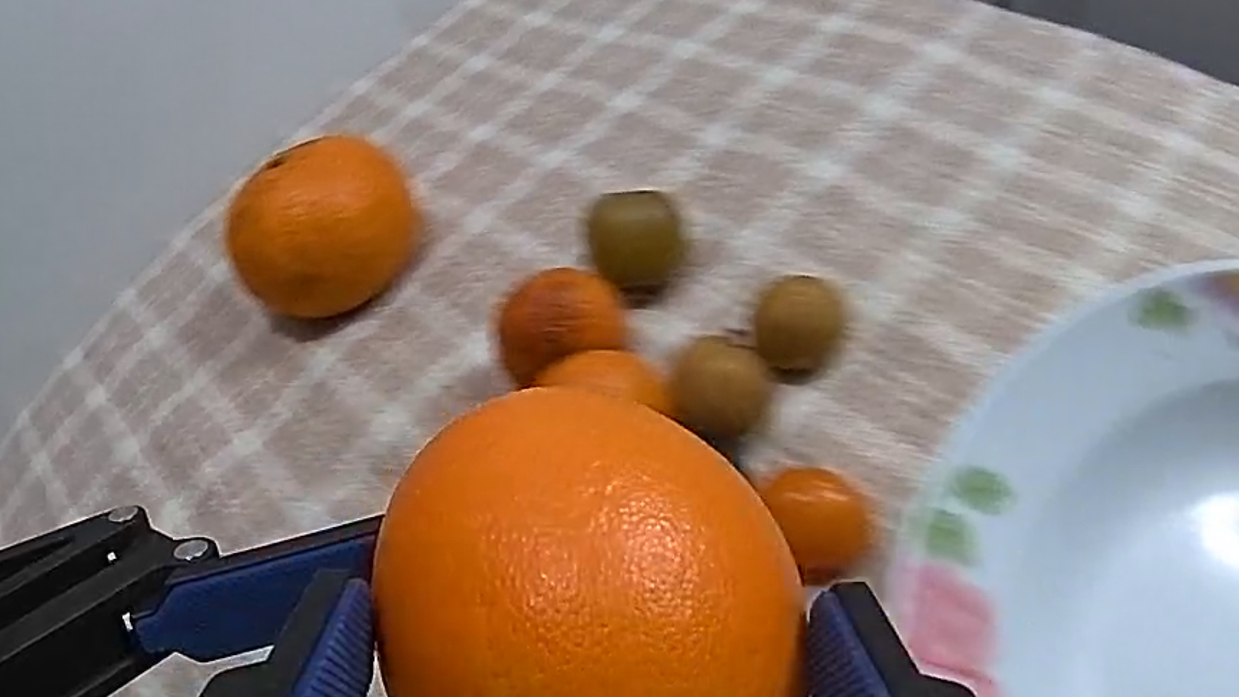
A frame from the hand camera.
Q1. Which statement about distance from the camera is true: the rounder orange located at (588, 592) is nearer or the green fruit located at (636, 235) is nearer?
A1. the rounder orange is nearer

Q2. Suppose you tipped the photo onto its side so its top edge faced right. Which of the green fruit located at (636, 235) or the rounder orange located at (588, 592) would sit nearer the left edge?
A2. the rounder orange

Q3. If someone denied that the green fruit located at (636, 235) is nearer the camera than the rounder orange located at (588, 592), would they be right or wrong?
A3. right

